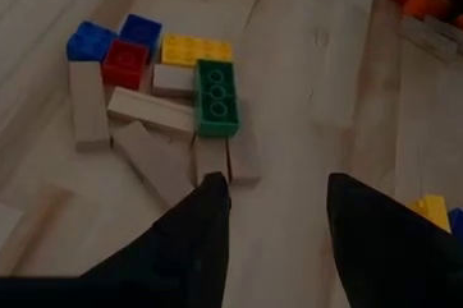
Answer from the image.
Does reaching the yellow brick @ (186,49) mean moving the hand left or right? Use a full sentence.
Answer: To line up with the yellow brick @ (186,49), the gripper must shift left.
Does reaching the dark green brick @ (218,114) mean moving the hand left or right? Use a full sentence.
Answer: To line up with the dark green brick @ (218,114), the gripper must shift left.
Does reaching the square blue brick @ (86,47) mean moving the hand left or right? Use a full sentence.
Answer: To line up with the square blue brick @ (86,47), the gripper must shift left.
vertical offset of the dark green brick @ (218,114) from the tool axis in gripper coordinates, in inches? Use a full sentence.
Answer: In the gripper frame, the vertical correction needed to align with the dark green brick @ (218,114) is 2.1 in down.
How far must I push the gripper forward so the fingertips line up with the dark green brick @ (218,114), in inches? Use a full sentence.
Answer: Depth-wise, along the approach, the dark green brick @ (218,114) lies in front of the fingers by 8.8 in.
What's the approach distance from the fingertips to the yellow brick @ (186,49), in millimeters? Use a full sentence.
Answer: Along where the gripper points, the separation between its tips and the yellow brick @ (186,49) is 281 mm.
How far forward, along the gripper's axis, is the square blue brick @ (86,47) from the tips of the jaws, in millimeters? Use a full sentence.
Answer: Depth-wise, along the approach, the square blue brick @ (86,47) lies in front of the fingers by 251 mm.
